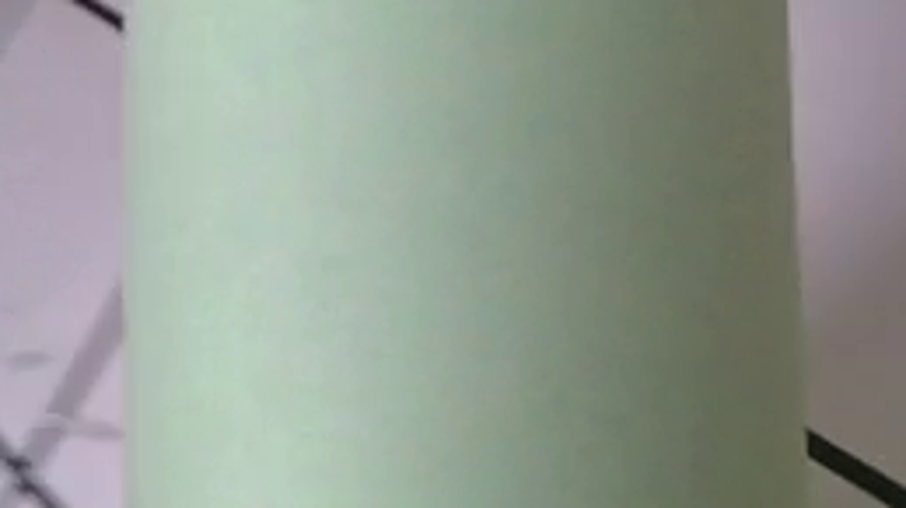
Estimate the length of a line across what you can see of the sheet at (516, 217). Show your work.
Actual size ≈ 3.2 cm
Opposite edges: (131, 217), (792, 217)
Size in pixels = 792 − 131 = 661 px
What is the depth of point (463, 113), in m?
0.060
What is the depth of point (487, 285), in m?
0.059
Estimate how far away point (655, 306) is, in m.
0.061
